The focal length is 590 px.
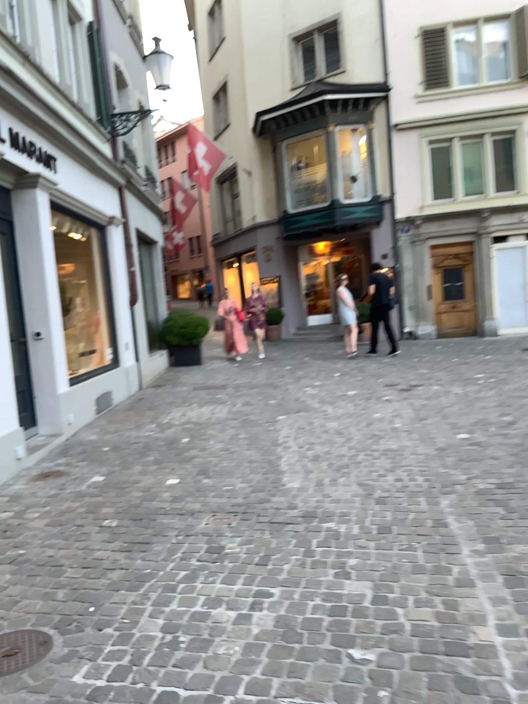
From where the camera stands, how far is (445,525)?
3244 millimetres

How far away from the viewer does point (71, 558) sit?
312 centimetres

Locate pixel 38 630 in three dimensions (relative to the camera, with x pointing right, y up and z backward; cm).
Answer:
(-94, -119, -247)

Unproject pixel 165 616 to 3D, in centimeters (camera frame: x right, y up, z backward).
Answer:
(-41, -115, -250)

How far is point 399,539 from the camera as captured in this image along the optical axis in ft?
10.2

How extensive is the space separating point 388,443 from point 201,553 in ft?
7.62

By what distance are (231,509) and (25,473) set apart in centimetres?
201

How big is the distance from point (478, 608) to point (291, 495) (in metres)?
1.60

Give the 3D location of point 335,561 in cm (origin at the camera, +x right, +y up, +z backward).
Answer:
(36, -106, -290)

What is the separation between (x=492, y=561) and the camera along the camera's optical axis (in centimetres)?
282

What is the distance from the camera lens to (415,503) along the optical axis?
3.58m

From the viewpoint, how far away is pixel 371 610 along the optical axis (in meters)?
2.44

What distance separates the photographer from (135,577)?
9.37 feet

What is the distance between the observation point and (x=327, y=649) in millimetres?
2203

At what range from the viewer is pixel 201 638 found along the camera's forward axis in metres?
2.33
